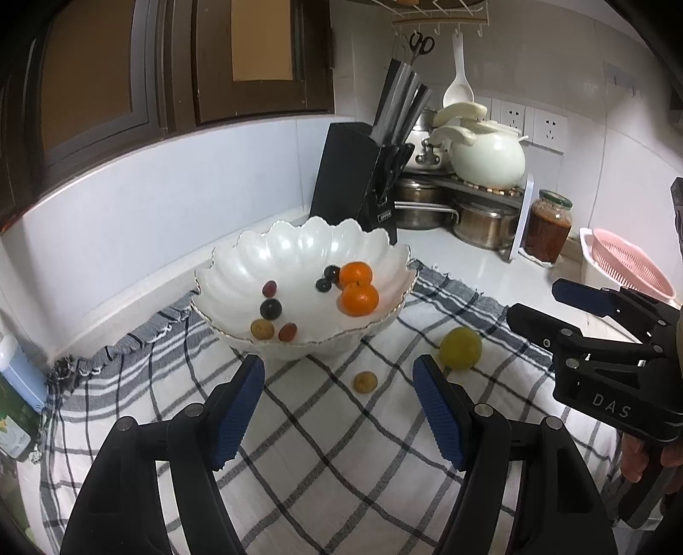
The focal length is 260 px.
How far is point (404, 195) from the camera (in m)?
0.508
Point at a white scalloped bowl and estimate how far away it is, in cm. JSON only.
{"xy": [299, 252], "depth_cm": 43.0}
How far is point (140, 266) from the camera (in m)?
0.319
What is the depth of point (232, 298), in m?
0.345
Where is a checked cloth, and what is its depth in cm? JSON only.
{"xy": [325, 448], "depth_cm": 20.1}
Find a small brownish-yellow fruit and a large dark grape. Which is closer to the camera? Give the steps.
Small brownish-yellow fruit: pixel (364, 381), depth ≈ 24.2 cm
Large dark grape: pixel (271, 308), depth ≈ 31.8 cm
Depths: 24.2 < 31.8
Answer: small brownish-yellow fruit
